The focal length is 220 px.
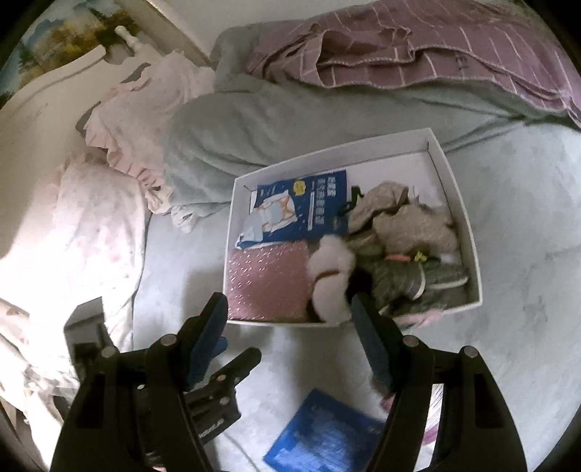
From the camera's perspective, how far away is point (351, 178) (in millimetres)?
260

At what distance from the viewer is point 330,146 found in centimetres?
24.6

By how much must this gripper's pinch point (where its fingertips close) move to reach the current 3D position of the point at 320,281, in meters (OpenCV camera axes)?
(0.027, 0.000, 0.059)

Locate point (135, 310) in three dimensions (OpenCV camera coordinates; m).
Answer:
(-0.364, 0.169, 0.423)

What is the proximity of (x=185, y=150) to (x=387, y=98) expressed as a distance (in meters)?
0.295

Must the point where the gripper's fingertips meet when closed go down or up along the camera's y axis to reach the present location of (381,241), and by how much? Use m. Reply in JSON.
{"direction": "up", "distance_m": 0.035}

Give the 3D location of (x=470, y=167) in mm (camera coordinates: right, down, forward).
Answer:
(224, -89, 196)

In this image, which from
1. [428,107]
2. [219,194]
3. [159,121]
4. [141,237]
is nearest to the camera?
[428,107]

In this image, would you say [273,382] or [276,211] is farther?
[276,211]

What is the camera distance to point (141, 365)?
0.062 metres

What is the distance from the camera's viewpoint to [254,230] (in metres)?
0.265

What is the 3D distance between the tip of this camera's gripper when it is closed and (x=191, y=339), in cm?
6.6

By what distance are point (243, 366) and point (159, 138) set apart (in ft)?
2.214

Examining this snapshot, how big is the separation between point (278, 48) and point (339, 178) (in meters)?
0.425

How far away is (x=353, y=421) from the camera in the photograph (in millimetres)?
154

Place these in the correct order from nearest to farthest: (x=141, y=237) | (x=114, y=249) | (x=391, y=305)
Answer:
(x=391, y=305)
(x=114, y=249)
(x=141, y=237)

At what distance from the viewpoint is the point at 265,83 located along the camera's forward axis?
0.370 meters

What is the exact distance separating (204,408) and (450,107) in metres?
0.361

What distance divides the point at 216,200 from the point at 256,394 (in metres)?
0.301

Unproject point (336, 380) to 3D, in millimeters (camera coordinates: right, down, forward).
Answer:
(48, 139, 185)

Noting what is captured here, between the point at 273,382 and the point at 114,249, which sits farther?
the point at 114,249

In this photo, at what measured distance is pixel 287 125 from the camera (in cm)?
25.6

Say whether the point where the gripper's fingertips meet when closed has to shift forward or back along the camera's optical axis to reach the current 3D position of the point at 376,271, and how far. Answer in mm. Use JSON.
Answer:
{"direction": "forward", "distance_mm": 29}

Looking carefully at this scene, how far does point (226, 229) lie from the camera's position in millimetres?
366

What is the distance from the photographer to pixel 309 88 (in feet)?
0.750

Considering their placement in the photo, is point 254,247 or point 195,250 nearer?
point 254,247

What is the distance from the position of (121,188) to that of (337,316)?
0.657 meters
